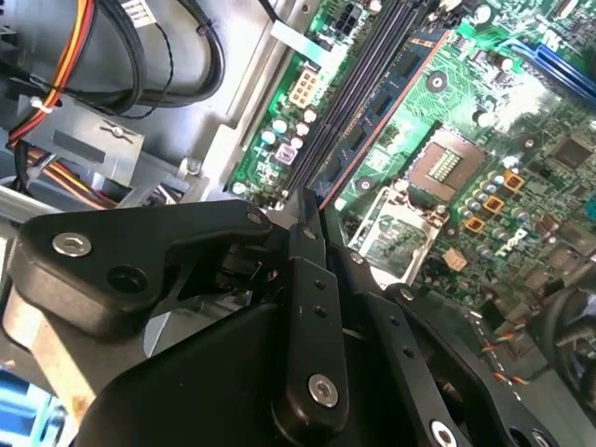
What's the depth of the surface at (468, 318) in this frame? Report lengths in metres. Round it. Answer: 0.30m
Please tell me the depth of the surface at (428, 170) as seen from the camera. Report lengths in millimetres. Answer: 241mm
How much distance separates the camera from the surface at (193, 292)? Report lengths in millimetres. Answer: 100mm
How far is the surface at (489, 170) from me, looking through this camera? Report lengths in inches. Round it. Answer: 10in
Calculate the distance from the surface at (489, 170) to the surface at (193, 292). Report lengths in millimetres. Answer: 217mm
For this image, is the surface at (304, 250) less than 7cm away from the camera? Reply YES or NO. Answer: NO
